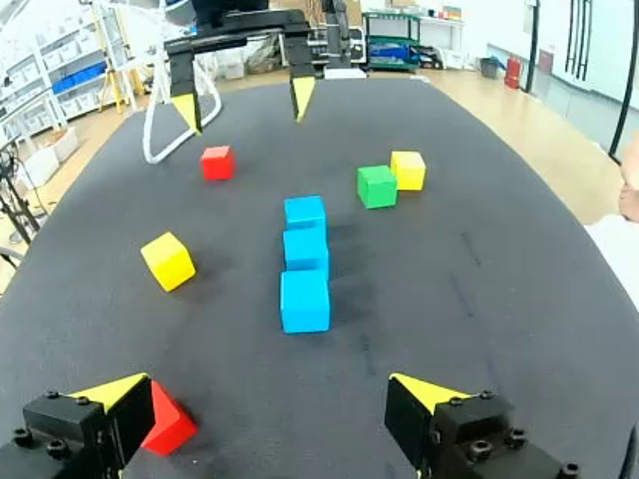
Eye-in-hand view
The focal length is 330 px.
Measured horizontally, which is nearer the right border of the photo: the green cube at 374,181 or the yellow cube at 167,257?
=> the green cube
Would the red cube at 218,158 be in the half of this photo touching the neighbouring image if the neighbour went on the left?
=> yes
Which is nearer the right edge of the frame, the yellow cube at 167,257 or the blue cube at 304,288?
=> the blue cube
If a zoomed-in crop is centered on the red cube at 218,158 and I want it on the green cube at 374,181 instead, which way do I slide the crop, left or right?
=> right
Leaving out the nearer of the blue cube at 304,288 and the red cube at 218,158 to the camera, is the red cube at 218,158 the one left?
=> yes
